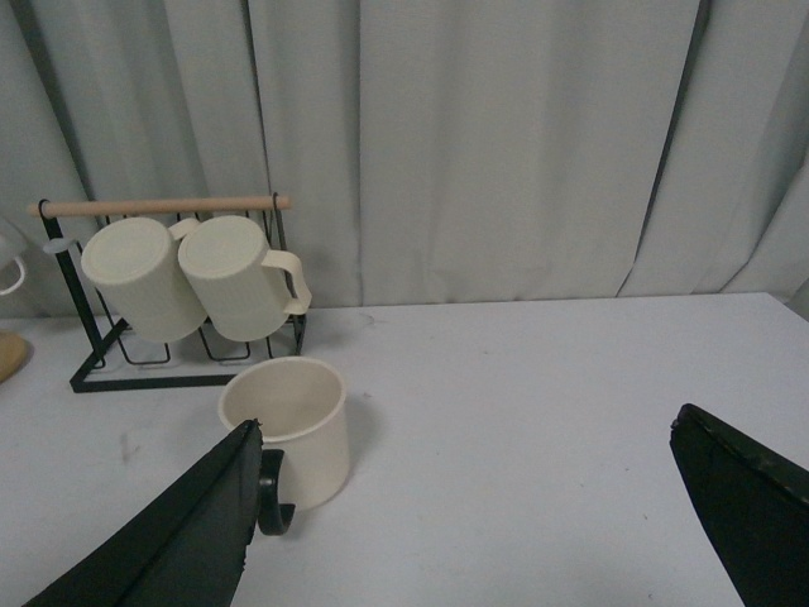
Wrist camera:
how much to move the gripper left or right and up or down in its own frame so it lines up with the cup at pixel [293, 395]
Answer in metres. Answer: 0.105 metres left, 0.211 metres down
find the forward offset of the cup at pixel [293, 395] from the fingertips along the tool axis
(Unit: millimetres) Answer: About 262 millimetres
